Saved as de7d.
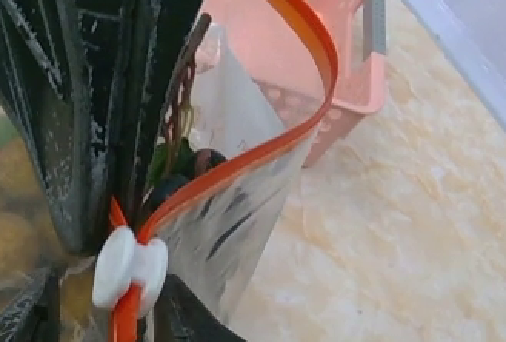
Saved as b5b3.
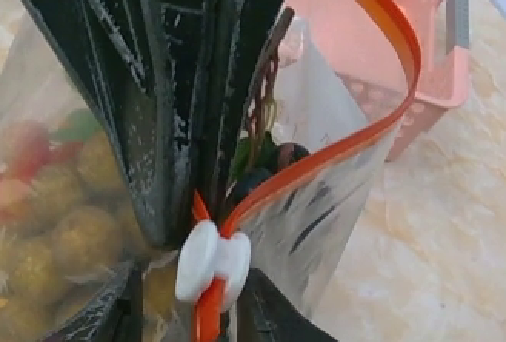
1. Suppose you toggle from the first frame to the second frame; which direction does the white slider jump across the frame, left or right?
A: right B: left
A
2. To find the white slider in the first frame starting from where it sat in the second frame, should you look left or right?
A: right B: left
B
